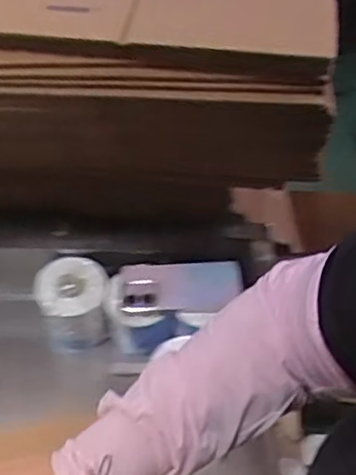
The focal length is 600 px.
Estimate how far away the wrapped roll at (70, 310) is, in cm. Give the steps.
Opposite edges: (70, 256), (70, 352)
Real size across the view ≈ 14.9 cm
Apparent size = 352 − 256 = 96 px
Distance from the camera = focal length × real size / apparent size = 600 × 14.9 / 96 = 93.1 cm
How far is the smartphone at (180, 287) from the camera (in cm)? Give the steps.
Opposite edges: (120, 291), (243, 287)
Real size across the view ≈ 17.7 cm
Apparent size = √((243 − 120)² + (291 − 287)²) = 123 px
Distance from the camera = focal length × real size / apparent size = 600 × 17.7 / 123 = 86.3 cm
